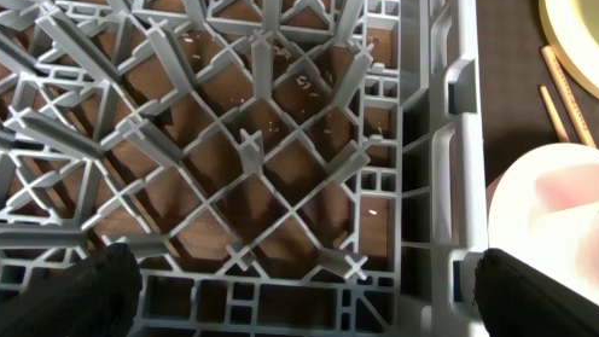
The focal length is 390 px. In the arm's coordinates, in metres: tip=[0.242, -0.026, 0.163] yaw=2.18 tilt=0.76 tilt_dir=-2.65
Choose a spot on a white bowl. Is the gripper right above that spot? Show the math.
White bowl: pixel (557, 193)
Going straight down, the gripper lands at: (276, 255)
Offset right in the picture ≈ 0.170 m
Offset up in the picture ≈ 0.037 m
Picture right, in the arm's axes = (cos(yaw), sin(yaw)) = (cos(2.18), sin(2.18)) = (-0.572, 0.820)
Picture up, in the arm's axes = (-sin(yaw), cos(yaw)) = (-0.820, -0.572)
Move = offset right * picture right + offset up * picture up = 0.170 * (-0.572, 0.820) + 0.037 * (-0.820, -0.572) = (-0.128, 0.118) m
Target = tip + move = (0.242, -0.026) + (-0.128, 0.118) = (0.114, 0.092) m
Length of the move = sqrt((-0.128)^2 + 0.118^2) = 0.174 m
Lined up (within 0.02 m)? 0.174 >= 0.02, so no
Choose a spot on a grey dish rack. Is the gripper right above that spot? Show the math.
Grey dish rack: pixel (279, 116)
Going straight down, the gripper lands at: (276, 255)
Offset right in the picture ≈ 0.000 m
Offset up in the picture ≈ 0.093 m
Picture right, in the arm's axes = (cos(yaw), sin(yaw)) = (cos(2.18), sin(2.18)) = (-0.572, 0.820)
Picture up, in the arm's axes = (-sin(yaw), cos(yaw)) = (-0.820, -0.572)
Move = offset right * picture right + offset up * picture up = 0.000 * (-0.572, 0.820) + 0.093 * (-0.820, -0.572) = (-0.076, -0.053) m
Target = tip + move = (0.242, -0.026) + (-0.076, -0.053) = (0.166, -0.079) m
Length of the move = sqrt((-0.076)^2 + (-0.053)^2) = 0.093 m
Lined up (within 0.02 m)? 0.093 >= 0.02, so no
